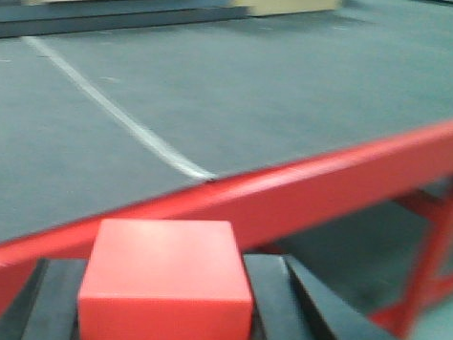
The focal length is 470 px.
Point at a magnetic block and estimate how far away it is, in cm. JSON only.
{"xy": [163, 305], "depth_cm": 8.9}
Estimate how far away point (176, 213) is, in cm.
56.3
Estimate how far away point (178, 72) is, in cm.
106.1
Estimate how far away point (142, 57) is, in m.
1.160
